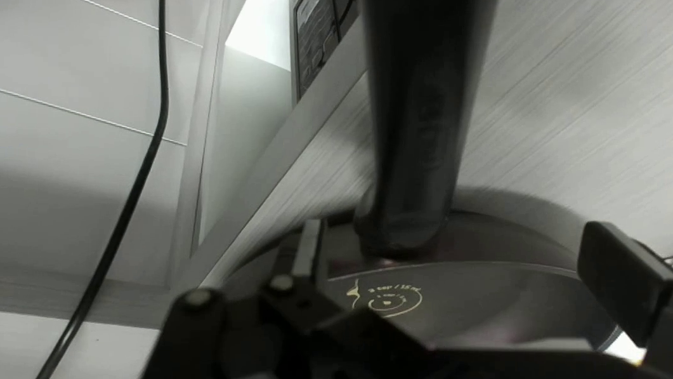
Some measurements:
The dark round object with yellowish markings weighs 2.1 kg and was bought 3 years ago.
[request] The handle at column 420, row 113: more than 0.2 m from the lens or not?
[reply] No.
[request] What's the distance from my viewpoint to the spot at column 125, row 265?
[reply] 0.445 m.
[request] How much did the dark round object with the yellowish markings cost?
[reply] Can't tell from the photo.
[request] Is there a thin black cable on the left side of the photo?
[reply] Yes, a thin black cable runs down the left side.
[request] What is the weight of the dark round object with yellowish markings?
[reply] It weighs 2.1 kg.
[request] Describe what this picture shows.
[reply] A dark, rounded object with a thick black handle-like part sits on a grey, streaked surface, with black gripper parts in the foreground and a black cable to the left.
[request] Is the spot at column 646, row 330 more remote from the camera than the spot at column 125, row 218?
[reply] No.
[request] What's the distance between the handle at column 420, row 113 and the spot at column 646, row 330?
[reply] 0.088 m.
